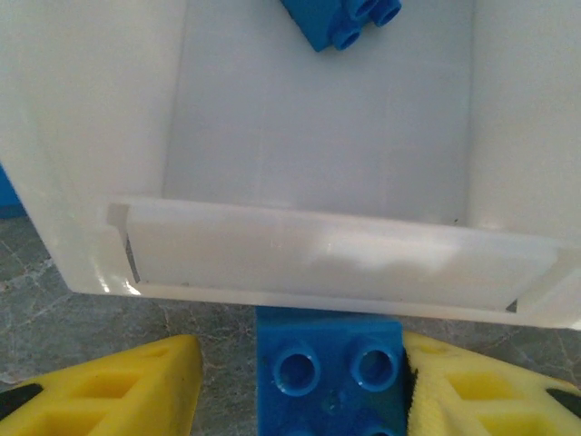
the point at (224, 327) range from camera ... 11.0 centimeters
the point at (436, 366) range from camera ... 7.0 centimeters
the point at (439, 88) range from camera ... 12.4 centimeters
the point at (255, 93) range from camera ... 11.7 centimeters
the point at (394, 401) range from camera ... 7.6 centimeters
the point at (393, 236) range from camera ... 7.2 centimeters
